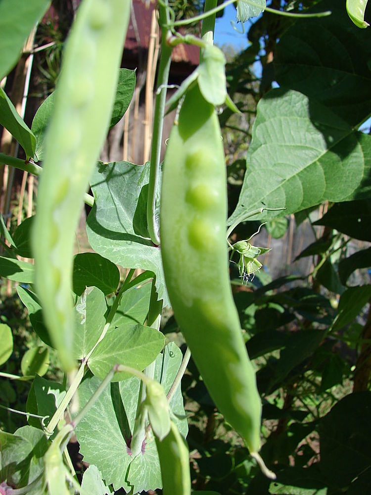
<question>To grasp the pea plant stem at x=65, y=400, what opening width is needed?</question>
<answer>0.2 cm</answer>
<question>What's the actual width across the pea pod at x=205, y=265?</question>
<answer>1.5 cm</answer>
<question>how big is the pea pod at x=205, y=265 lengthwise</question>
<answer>8.8 cm</answer>
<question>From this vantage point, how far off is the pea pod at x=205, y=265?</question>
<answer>15.3 cm</answer>
